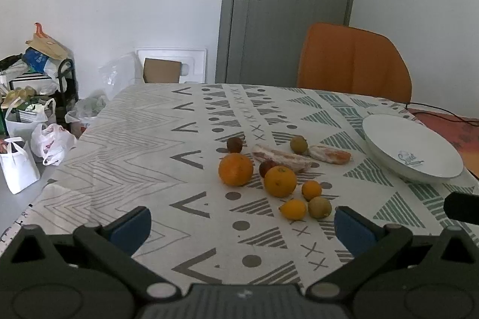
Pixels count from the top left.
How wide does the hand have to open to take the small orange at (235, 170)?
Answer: 4.1 cm
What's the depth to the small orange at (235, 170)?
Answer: 32.0 cm
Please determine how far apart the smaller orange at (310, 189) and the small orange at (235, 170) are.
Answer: 9.1 cm
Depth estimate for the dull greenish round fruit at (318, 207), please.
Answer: 29.2 cm
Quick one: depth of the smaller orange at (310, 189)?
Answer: 31.9 cm
